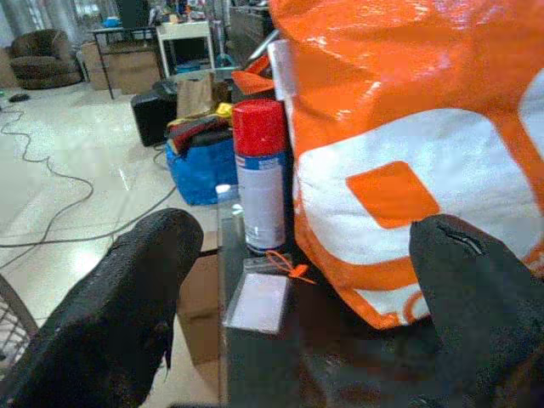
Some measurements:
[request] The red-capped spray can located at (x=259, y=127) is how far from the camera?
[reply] 0.366 meters
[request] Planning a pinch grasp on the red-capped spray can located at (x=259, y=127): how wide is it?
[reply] 0.054 meters
